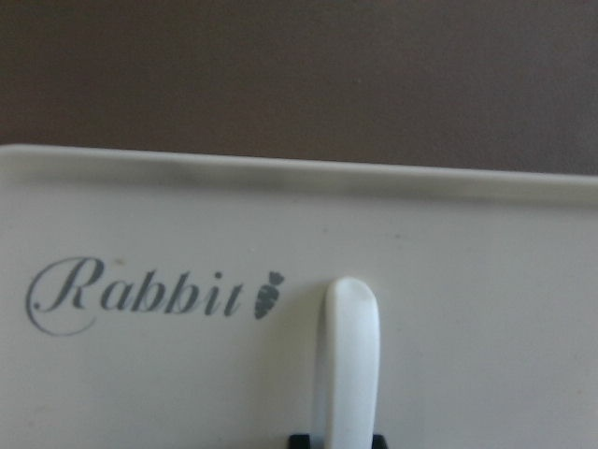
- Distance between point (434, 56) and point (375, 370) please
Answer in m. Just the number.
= 0.106
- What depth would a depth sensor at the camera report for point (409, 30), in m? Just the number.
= 0.146
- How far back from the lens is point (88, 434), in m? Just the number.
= 0.150
